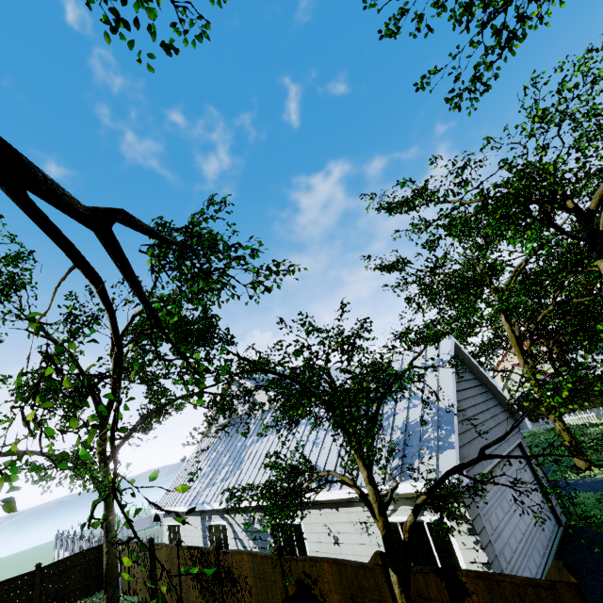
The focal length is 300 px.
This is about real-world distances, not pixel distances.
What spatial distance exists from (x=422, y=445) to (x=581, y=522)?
795cm

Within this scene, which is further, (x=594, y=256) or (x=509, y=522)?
(x=594, y=256)

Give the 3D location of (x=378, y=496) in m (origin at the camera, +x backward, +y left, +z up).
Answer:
(-5.28, -1.35, -3.41)

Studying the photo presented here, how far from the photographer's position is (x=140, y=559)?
1452cm

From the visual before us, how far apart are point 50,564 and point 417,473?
21.1 meters

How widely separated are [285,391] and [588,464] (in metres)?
18.7

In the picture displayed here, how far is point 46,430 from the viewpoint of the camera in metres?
3.11

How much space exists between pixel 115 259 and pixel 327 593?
803 cm

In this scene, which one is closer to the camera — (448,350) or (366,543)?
(366,543)

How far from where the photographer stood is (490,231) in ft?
30.1

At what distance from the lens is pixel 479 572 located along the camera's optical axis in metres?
4.64

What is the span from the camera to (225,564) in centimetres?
944

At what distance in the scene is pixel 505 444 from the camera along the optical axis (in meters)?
9.32

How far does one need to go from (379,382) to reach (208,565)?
33.2 ft

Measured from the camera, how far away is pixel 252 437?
1513cm

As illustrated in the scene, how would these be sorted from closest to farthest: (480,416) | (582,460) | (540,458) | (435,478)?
1. (435,478)
2. (480,416)
3. (582,460)
4. (540,458)

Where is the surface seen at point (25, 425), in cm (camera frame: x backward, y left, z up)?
(-244, 223, -100)

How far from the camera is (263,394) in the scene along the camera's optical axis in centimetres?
1672

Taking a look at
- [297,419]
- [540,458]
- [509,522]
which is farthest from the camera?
[540,458]

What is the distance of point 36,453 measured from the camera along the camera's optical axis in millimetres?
13234

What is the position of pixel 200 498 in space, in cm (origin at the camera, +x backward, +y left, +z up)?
(-1412, 474, -924)

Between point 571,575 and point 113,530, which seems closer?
point 571,575

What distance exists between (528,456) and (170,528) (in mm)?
19354
